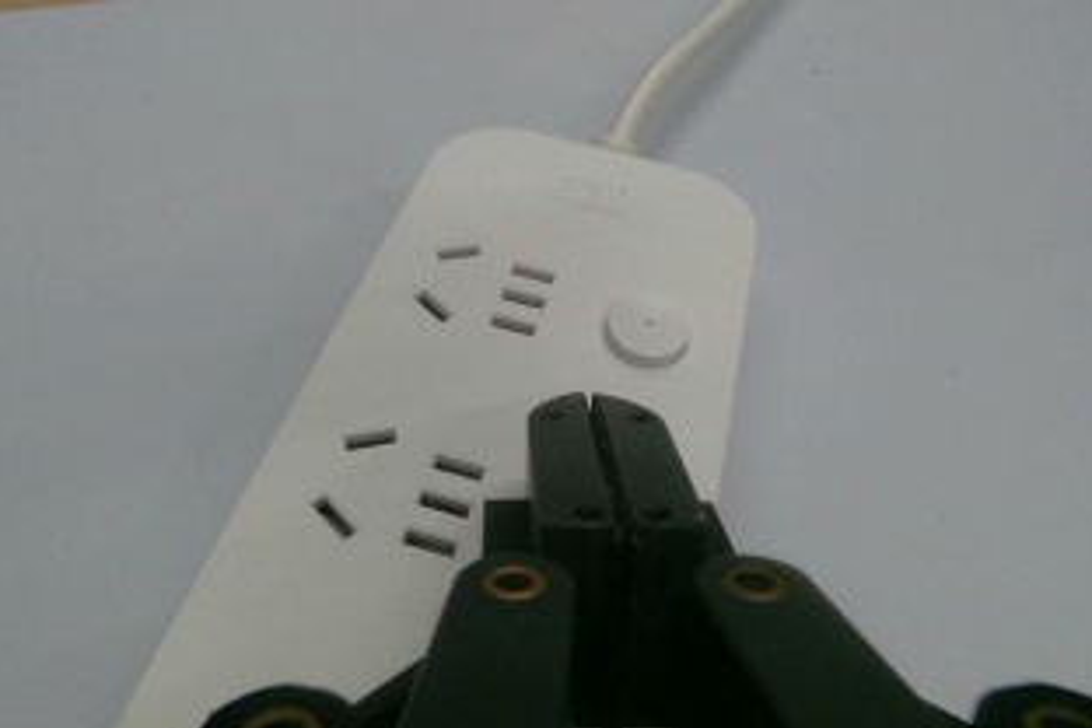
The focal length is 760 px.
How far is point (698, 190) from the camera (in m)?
0.154
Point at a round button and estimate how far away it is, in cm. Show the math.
Location: (649, 327)
Opposite edges: (607, 330), (687, 330)
Apparent span = 687 - 607 = 80 px
Real span ≈ 1.4 cm
Depth = focal length × real span / apparent span = 760 × 1.4 / 80 = 13.3 cm
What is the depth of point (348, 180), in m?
0.195
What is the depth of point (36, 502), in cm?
14.0
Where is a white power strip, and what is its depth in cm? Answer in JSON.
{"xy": [554, 285], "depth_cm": 13.7}
